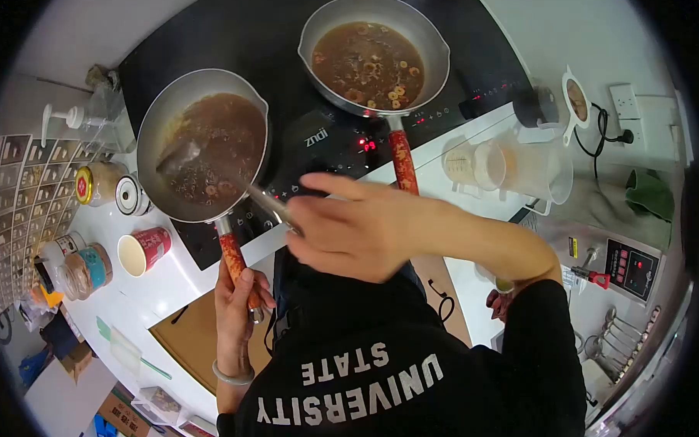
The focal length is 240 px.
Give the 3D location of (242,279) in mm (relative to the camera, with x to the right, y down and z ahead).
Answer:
(-137, 78, 273)

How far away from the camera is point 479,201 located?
1.769ft

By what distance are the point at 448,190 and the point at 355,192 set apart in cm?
41.6

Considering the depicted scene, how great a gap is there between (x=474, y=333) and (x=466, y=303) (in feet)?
0.497

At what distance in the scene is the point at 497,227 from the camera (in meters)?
0.227

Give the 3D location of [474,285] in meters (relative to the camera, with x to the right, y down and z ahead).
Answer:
(0.350, 0.186, 0.577)

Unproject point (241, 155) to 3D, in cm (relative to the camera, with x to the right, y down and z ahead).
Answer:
(-17.0, -10.1, 33.6)

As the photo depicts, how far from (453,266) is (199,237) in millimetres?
580

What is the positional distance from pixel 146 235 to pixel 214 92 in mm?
304

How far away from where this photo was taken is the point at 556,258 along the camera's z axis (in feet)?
0.722

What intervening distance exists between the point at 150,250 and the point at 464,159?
0.645 m

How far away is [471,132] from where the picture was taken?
50.1 cm

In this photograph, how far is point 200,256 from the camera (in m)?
0.370

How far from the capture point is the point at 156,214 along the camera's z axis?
1.285 feet

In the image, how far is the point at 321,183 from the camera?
7.42 inches

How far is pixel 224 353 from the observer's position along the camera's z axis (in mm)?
257

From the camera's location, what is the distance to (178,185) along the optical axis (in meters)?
0.323
